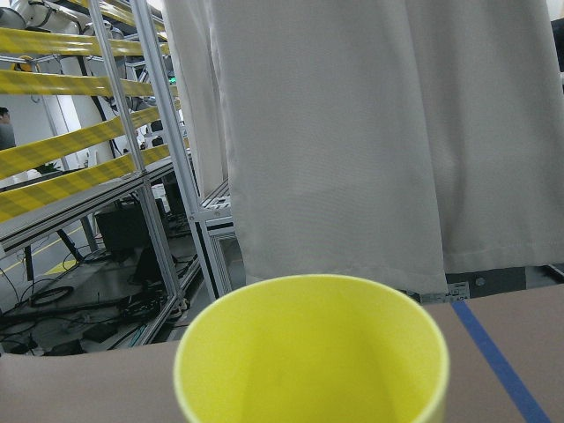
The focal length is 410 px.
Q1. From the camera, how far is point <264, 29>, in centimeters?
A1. 80.2

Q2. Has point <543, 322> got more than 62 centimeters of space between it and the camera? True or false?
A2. false

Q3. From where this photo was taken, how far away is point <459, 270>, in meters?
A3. 0.889

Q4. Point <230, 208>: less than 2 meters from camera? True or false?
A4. true

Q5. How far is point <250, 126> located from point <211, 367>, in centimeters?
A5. 74.6

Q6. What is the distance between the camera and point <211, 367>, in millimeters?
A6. 136

